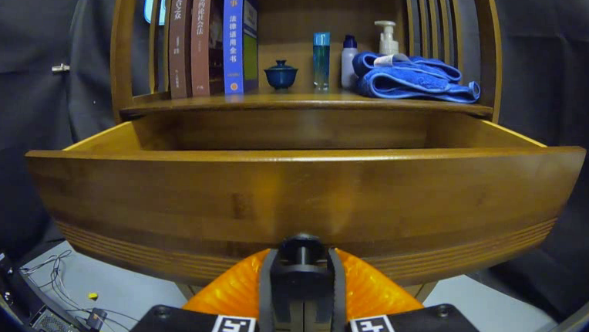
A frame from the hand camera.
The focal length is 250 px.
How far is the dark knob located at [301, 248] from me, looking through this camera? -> ~5.6 inches
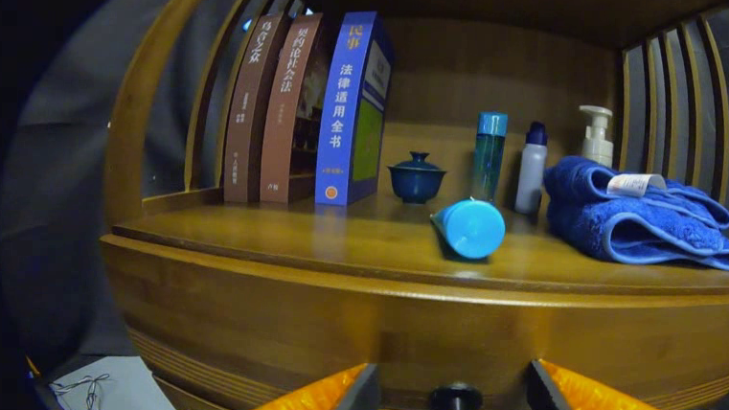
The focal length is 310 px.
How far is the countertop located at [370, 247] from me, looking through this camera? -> ~6.9 inches
